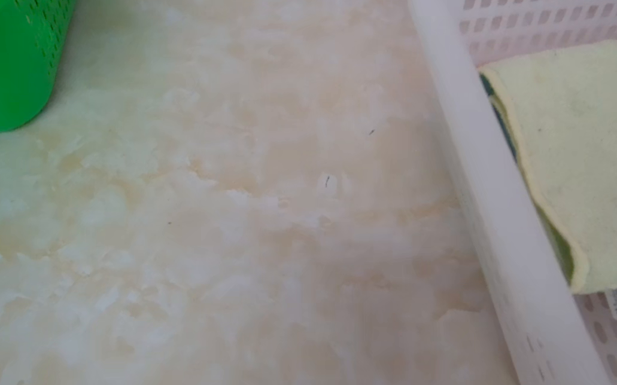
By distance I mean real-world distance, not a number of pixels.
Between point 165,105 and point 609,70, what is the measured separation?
281 millimetres

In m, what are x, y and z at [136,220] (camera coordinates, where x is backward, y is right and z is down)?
(-0.245, -0.104, 0.017)

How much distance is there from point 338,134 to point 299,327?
0.125 meters

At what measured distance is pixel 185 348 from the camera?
0.688 ft

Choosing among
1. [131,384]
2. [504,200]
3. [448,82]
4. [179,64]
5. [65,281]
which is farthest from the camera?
[179,64]

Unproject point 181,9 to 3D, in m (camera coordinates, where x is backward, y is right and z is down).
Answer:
(-0.333, -0.102, -0.136)

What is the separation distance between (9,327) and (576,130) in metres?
0.324

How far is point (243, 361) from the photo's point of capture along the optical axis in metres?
0.206

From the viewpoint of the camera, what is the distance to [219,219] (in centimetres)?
24.5

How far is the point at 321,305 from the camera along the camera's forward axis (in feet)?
0.723

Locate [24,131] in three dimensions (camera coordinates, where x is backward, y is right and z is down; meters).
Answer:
(-0.276, -0.191, -0.037)

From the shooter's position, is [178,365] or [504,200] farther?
[178,365]

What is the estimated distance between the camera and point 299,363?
206mm

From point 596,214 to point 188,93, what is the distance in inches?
10.14

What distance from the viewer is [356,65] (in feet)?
1.002

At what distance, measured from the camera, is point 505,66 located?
0.229 meters

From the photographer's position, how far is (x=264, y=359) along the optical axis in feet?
0.679

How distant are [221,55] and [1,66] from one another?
135 millimetres

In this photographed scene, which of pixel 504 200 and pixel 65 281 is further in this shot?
pixel 65 281

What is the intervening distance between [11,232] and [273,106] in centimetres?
17.8

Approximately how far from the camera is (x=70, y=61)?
0.307 meters

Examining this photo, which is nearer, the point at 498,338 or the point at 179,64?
the point at 498,338

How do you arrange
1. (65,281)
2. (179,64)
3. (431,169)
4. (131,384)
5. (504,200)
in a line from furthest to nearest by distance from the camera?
1. (179,64)
2. (431,169)
3. (65,281)
4. (131,384)
5. (504,200)
